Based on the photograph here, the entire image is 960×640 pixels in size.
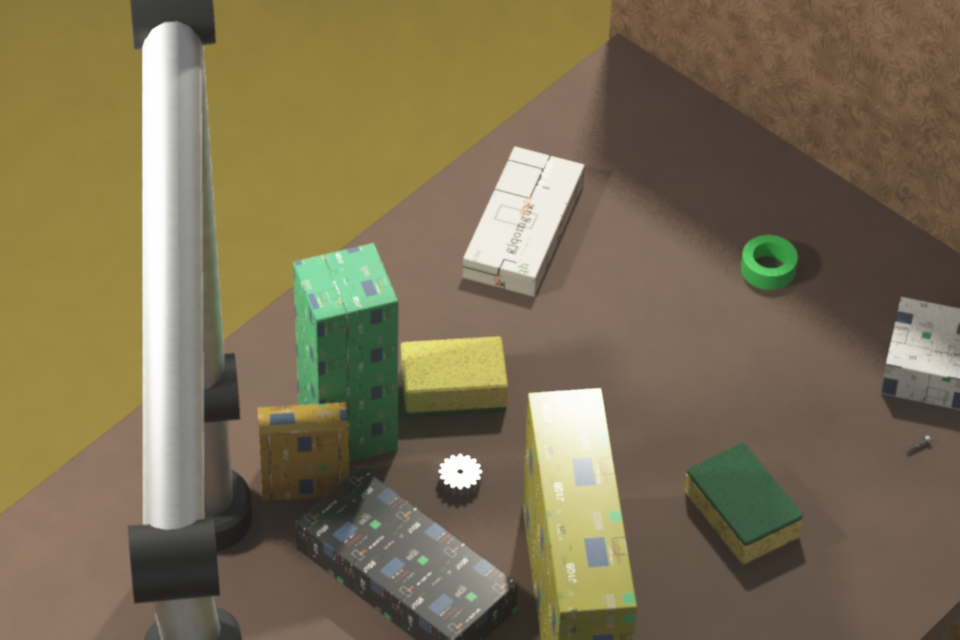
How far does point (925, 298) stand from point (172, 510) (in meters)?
0.951

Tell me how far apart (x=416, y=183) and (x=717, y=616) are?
133.1 cm

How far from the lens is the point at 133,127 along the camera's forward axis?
4.037 metres

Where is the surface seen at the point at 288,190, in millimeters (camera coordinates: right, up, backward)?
(-234, 158, -3974)

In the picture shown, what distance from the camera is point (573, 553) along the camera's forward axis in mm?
2600

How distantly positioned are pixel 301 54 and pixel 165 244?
1802 millimetres

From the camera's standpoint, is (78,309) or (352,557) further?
(78,309)

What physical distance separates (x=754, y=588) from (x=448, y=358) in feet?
1.129

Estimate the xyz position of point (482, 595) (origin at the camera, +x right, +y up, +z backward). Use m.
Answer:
(0.002, -0.230, -2.713)

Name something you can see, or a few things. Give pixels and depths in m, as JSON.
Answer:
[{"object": "sponge", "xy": [743, 503], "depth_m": 2.790}]

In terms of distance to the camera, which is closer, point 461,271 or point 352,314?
point 352,314

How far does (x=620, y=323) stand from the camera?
296.1 cm

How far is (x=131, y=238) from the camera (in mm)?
3918

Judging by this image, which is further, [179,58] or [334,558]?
[334,558]

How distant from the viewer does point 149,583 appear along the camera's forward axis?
2.274 m

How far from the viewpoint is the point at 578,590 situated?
2576 millimetres

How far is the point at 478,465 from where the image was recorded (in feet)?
9.298

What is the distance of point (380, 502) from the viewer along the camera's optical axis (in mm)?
2774
